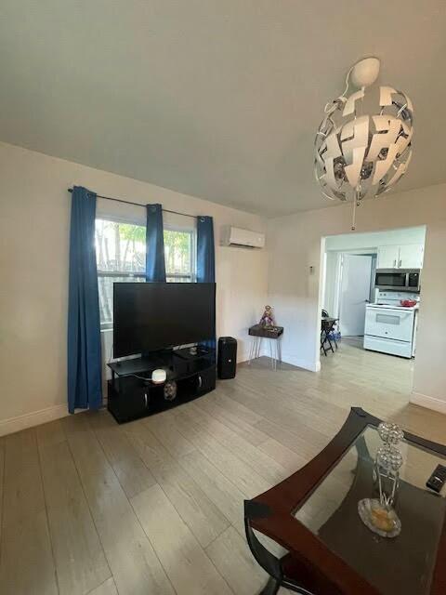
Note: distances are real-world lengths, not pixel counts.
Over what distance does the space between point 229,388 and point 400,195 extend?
3131 mm

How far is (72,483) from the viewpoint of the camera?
63.7 inches

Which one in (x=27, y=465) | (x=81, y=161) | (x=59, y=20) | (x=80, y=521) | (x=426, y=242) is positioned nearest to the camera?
(x=59, y=20)

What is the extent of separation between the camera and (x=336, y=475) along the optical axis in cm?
126

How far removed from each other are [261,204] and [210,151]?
5.11ft

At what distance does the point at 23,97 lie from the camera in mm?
1470

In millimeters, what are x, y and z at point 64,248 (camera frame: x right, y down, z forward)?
(-1530, -471, 2295)

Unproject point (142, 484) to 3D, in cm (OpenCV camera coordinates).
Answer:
(-55, 128, 163)

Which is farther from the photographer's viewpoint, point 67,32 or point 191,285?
point 191,285

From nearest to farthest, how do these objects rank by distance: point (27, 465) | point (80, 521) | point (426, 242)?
point (80, 521) < point (27, 465) < point (426, 242)

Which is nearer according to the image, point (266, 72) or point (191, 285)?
point (266, 72)

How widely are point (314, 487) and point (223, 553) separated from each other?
62cm

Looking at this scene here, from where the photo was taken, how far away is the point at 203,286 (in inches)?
117

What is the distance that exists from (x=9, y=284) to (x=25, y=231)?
48cm

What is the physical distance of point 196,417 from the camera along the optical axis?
2.41 m

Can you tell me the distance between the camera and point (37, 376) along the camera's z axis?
2.23m

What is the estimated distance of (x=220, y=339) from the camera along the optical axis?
11.0 feet

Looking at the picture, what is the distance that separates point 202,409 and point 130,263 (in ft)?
5.98

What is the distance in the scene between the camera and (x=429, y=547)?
98 cm

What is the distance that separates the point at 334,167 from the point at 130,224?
2320 mm

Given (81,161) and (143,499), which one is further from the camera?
(81,161)

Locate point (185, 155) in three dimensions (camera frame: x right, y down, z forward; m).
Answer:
(-0.33, -1.25, 2.10)

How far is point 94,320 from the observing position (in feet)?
7.75
